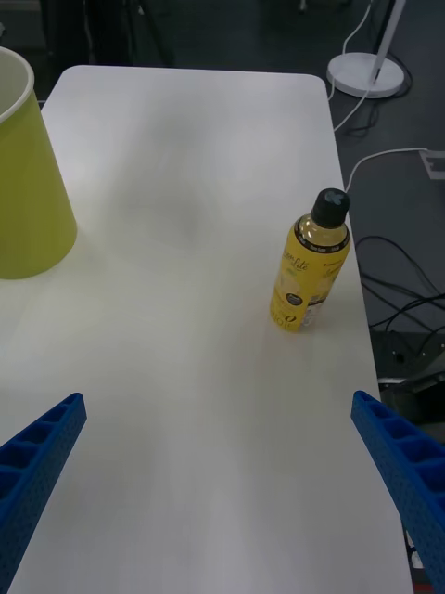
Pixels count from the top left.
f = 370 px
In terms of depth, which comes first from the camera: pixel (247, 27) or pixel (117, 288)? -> pixel (117, 288)
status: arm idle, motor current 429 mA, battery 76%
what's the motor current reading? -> the motor current is 429 mA.
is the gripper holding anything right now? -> no, there's nothing between its fingers.
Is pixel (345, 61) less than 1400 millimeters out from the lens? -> No
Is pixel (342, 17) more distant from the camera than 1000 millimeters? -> Yes
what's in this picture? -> a white table with a yellow bottle with a black cap and part of a yellow-green container on it, seen between two blue gripper fingers, with cables on the dark floor beyond.
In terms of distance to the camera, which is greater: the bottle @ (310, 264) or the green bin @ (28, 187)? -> green bin
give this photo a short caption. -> a gripper reaching over a white table with a yellow bottle and a green bin.
